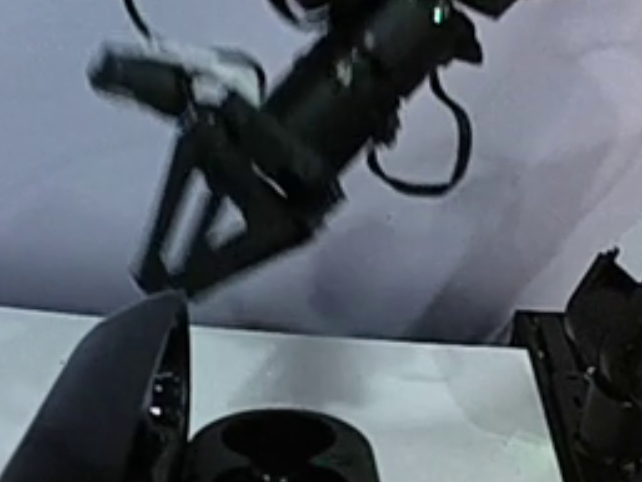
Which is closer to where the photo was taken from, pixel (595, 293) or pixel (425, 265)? pixel (595, 293)
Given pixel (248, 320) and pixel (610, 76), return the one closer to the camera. pixel (610, 76)
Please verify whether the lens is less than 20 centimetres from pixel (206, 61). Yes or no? no
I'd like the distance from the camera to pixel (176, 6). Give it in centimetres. 70.3
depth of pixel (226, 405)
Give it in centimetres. 65.9
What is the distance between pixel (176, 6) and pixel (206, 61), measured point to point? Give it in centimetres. 29.5
